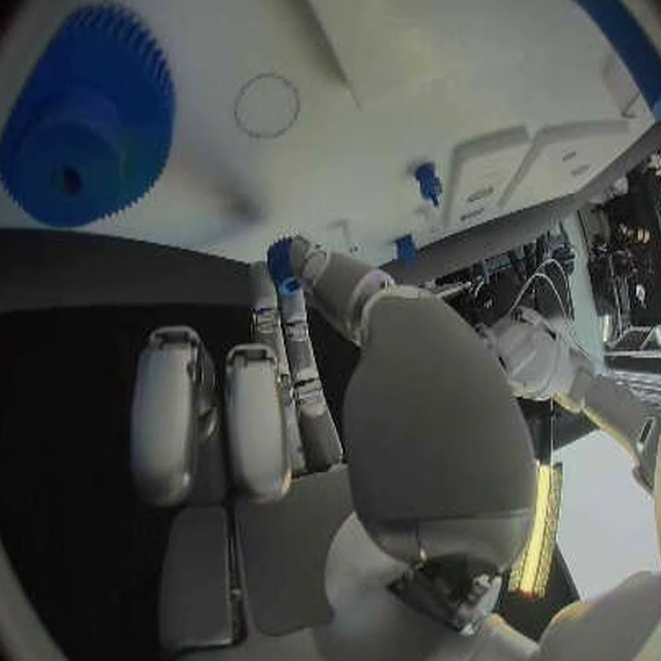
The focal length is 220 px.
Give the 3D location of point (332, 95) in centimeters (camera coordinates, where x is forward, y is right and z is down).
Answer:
(6.6, -0.1, -7.0)

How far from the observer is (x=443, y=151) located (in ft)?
0.350

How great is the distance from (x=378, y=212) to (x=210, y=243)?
12.2cm

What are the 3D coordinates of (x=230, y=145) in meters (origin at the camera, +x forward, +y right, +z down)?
(0.072, -0.040, -0.059)

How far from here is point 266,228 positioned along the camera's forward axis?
13.8cm

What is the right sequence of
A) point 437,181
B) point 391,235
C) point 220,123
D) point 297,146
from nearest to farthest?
point 220,123 → point 297,146 → point 437,181 → point 391,235

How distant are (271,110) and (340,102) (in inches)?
1.03

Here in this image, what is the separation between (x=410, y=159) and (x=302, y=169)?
0.209ft

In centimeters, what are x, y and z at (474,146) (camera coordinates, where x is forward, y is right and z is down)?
(9.9, 8.5, -9.0)

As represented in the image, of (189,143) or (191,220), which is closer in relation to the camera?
(189,143)

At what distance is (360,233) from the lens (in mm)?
190

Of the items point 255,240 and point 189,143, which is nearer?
point 189,143

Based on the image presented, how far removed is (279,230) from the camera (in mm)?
146

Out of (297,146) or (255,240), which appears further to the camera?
(255,240)

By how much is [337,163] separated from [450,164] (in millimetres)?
79

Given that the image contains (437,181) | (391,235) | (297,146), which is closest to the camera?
(297,146)

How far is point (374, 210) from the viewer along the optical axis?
0.520ft

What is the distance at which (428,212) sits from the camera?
0.181m

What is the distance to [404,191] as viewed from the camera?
14.2cm

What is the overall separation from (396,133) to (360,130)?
0.020 meters

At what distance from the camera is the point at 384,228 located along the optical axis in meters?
0.193

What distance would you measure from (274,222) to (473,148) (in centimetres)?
13.0

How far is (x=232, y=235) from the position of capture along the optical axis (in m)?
0.129
